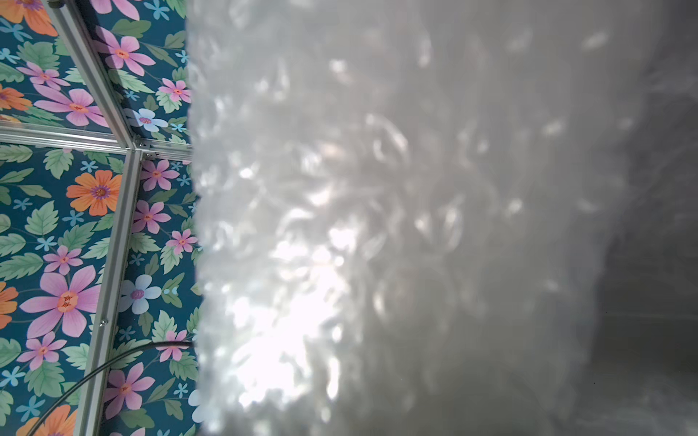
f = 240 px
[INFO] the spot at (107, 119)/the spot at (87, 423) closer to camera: The spot at (87, 423).
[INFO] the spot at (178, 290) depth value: 657 millimeters.
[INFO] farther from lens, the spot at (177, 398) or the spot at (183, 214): The spot at (183, 214).
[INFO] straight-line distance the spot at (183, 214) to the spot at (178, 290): 203 millimeters.
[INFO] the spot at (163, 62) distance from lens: 521 millimeters.
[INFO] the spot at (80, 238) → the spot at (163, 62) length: 453 millimeters.
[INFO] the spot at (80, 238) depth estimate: 599 millimeters.
